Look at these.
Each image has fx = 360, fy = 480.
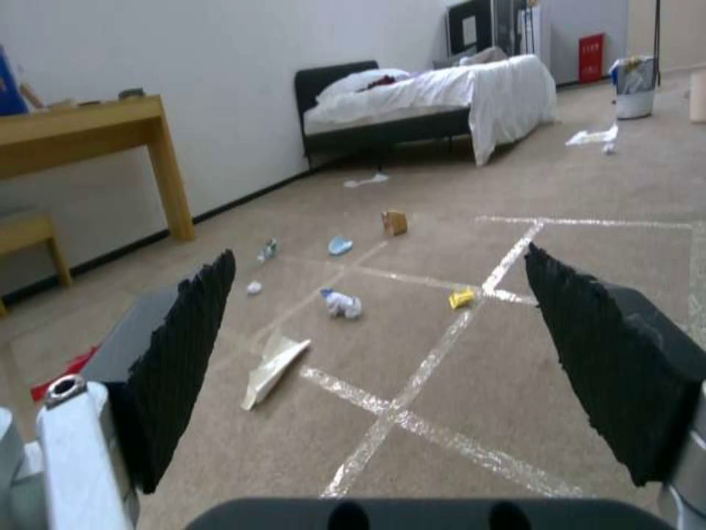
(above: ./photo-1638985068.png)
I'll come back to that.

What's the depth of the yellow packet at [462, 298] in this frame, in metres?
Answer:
It's 1.15 m away.
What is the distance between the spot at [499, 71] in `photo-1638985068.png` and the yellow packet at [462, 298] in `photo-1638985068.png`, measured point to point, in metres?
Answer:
approx 2.18 m
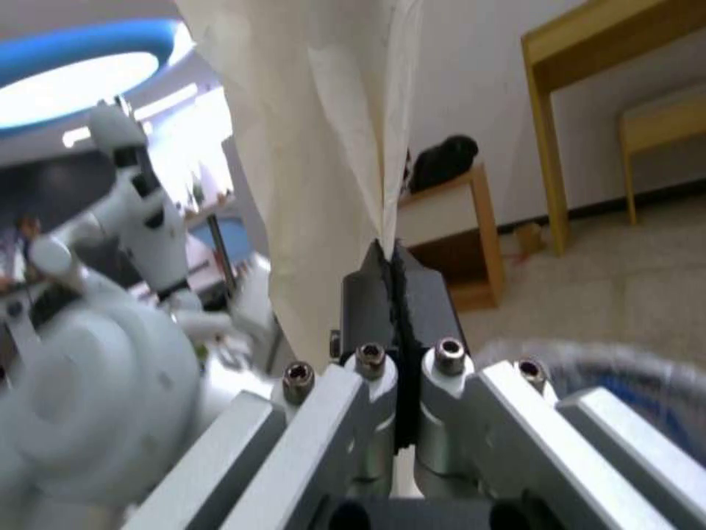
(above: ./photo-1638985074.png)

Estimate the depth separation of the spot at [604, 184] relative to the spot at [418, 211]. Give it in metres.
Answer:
Close to 0.35 m.
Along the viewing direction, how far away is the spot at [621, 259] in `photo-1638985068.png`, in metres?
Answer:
The camera is 1.18 m from the spot at [621, 259] in `photo-1638985068.png`.
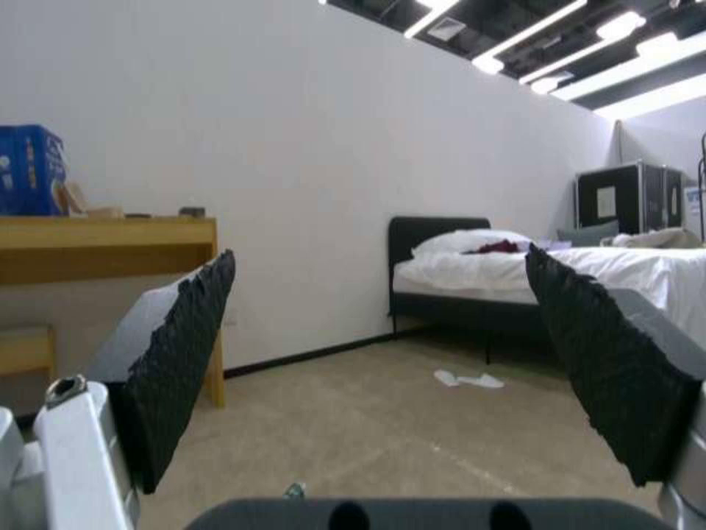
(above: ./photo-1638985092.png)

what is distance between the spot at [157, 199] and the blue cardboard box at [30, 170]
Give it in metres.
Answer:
Best guess: 0.67 m.
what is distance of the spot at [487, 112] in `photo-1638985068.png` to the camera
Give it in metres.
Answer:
Roughly 2.59 m.
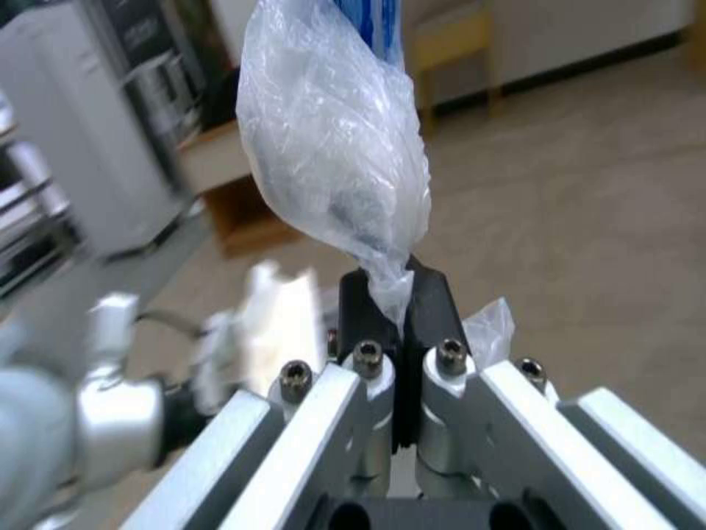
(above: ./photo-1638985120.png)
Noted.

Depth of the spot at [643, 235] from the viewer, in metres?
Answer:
Maybe 0.89 m.
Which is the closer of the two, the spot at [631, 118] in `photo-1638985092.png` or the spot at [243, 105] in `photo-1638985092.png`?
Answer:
The closer one is the spot at [243, 105] in `photo-1638985092.png`.
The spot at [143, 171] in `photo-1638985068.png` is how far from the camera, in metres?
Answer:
Depth: 2.82 m.
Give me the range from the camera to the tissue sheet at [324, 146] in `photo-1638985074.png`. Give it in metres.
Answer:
Estimated at 0.15 m.
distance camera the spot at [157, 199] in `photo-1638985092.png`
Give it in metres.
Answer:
About 2.20 m.
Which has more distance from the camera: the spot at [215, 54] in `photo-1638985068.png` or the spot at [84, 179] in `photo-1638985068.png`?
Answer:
The spot at [215, 54] in `photo-1638985068.png` lies farther out.
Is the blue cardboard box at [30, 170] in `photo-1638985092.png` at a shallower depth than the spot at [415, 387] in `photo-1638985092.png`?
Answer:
Yes
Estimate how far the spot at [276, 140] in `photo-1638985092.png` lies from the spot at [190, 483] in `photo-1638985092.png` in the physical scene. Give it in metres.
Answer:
The distance is about 1.86 m.
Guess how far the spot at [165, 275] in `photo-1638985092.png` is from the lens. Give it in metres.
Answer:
It's 2.23 m away.
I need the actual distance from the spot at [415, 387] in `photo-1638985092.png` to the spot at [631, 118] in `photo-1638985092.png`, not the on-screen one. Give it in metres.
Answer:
roughly 5.73 m
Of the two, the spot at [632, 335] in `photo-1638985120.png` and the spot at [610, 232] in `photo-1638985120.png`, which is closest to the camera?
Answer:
The spot at [632, 335] in `photo-1638985120.png` is closest.
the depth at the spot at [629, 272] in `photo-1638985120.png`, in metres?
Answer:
Maybe 0.83 m.
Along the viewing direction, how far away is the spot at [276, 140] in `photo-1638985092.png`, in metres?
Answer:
2.64 m or so.
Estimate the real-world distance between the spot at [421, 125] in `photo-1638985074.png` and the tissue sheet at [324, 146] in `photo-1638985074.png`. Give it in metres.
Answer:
It's about 2.33 m.
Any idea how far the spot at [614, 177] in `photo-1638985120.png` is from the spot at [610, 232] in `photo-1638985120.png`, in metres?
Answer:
Roughly 0.23 m.
